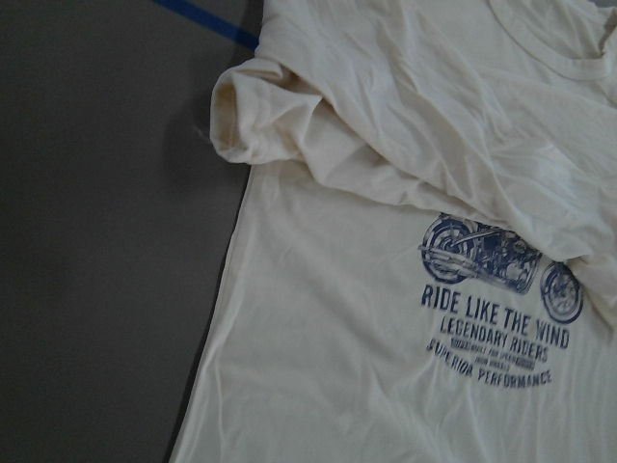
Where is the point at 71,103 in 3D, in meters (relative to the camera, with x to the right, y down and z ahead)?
(-0.128, -0.070, 0.241)

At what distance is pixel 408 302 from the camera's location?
0.314 m

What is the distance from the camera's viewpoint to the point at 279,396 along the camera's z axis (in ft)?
0.884

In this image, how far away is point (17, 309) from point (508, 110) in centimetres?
36.4

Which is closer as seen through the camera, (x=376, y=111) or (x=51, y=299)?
(x=51, y=299)

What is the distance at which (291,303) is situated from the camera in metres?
0.277

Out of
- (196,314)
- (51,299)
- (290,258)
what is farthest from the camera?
(290,258)

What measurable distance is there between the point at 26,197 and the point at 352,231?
0.189m

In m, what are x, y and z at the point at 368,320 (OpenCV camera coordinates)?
(0.040, 0.058, 0.299)

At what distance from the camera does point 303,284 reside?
0.281 m

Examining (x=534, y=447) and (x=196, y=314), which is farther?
(x=534, y=447)

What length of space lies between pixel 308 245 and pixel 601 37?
36.6 cm

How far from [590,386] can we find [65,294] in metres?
0.412

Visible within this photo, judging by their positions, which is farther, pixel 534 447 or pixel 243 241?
pixel 534 447

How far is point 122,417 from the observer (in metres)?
0.241

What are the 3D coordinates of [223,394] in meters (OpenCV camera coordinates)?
(-0.050, 0.094, 0.262)

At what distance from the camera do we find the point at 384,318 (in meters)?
0.304

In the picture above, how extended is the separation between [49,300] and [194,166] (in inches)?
4.13

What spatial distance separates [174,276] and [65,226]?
0.062m

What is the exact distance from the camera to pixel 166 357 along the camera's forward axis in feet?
0.827

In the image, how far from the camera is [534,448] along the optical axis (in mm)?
353

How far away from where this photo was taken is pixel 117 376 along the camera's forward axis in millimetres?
242

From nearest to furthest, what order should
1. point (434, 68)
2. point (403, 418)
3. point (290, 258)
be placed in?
point (290, 258) → point (403, 418) → point (434, 68)
